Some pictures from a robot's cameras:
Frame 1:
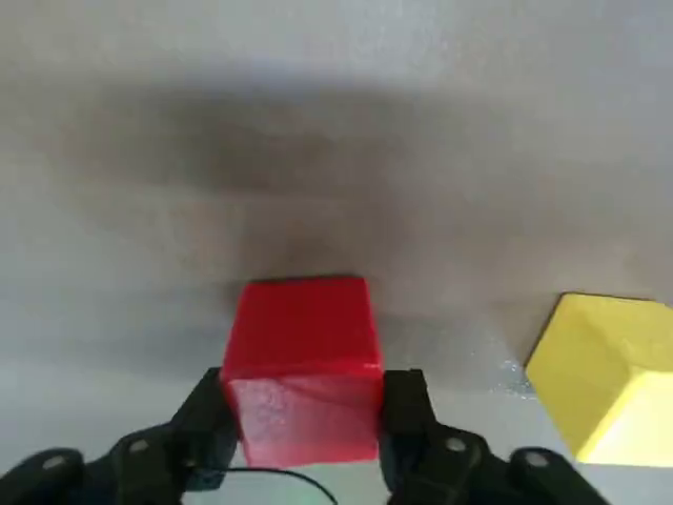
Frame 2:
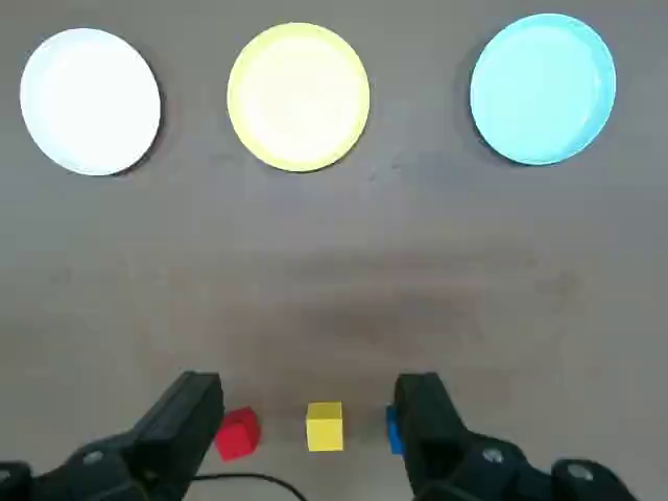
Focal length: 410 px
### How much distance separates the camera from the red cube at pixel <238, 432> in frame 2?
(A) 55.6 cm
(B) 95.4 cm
A

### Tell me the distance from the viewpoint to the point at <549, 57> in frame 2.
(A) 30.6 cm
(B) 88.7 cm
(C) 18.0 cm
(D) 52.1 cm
D

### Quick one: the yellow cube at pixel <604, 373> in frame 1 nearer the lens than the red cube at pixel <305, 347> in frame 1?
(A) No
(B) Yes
A

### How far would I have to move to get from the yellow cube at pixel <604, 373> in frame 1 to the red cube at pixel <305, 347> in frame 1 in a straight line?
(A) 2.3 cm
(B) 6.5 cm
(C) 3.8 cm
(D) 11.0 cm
D

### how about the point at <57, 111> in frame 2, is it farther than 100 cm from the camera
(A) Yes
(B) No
B

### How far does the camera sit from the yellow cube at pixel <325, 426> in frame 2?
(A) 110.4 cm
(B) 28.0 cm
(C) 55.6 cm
C

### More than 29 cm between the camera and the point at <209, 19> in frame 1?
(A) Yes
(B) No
B

